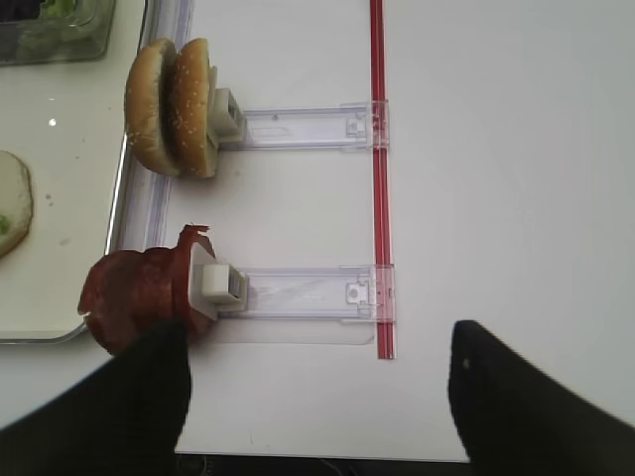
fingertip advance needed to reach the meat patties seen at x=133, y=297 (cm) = 14.5
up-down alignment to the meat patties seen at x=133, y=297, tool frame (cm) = 6.8 down
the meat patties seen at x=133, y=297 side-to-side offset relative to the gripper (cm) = 10.6 left
